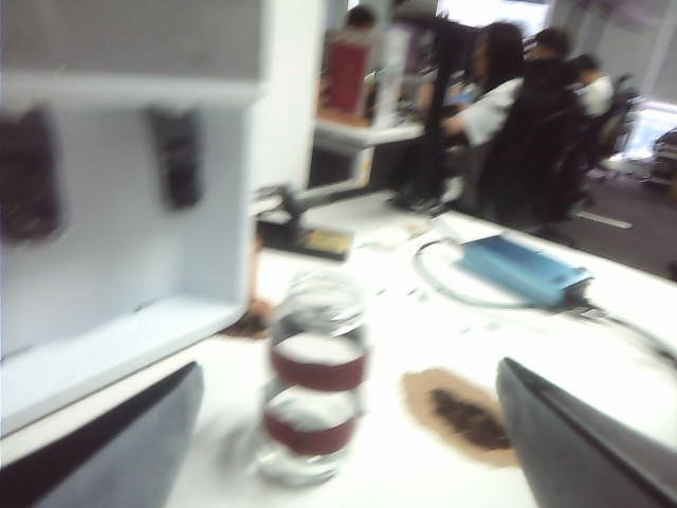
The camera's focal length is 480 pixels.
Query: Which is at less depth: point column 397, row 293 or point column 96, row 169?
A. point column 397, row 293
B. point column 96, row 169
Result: B. point column 96, row 169
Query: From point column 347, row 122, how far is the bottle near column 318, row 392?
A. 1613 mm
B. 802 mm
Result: A. 1613 mm
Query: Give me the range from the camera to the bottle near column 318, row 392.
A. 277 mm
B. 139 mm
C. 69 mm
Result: A. 277 mm
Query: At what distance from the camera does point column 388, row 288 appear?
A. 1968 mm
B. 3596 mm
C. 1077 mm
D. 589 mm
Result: D. 589 mm
